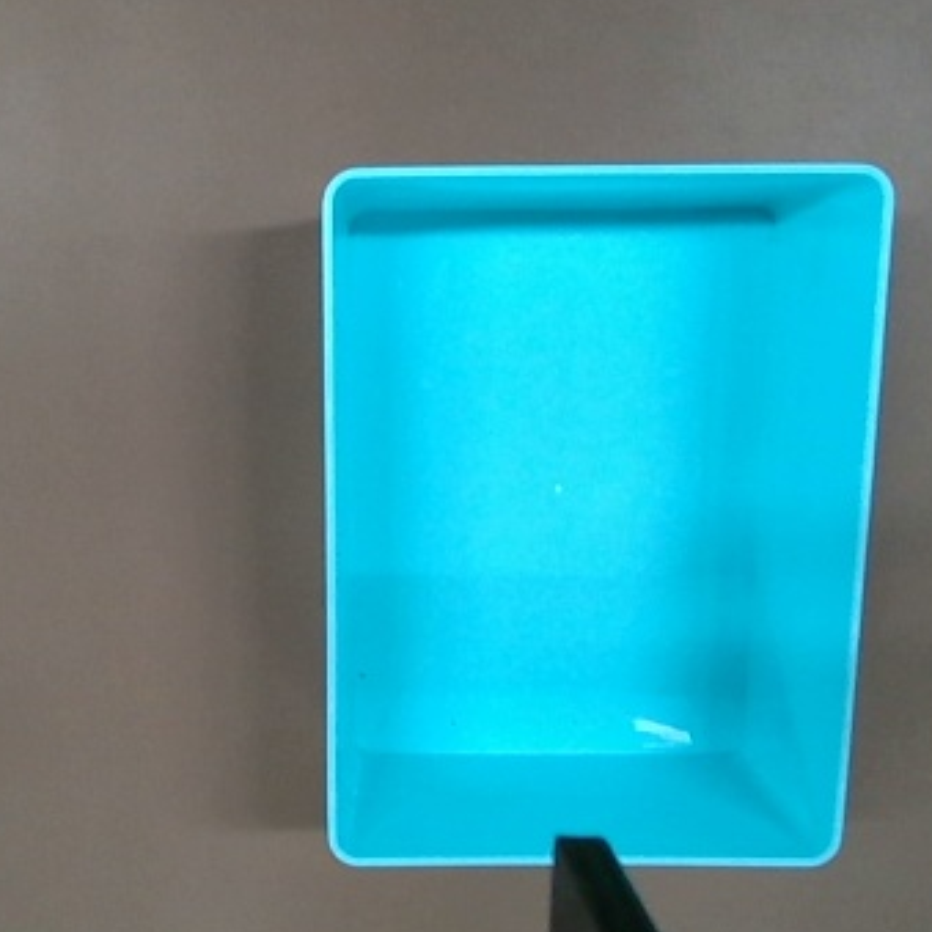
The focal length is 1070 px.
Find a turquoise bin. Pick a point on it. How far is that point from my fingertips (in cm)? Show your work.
Where the fingertips would meet: at (250, 853), depth ≈ 16.4 cm
Turquoise bin: at (606, 185), depth ≈ 45.8 cm
Ahead = object depth - fingertip depth = 45.8 - 16.4 = 29.4 cm
Right of the fingertips ≈ 13.4 cm
Down from the fingertips ≈ -18.1 cm
Total distance = sqrt(ahead^2 + right^2 + down^2) = sqrt(29.4^2 + 13.4^2 + (-18.1)^2) = 37.0 cm
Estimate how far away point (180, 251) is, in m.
0.55
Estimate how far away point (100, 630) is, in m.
0.58
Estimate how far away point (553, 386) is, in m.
0.55
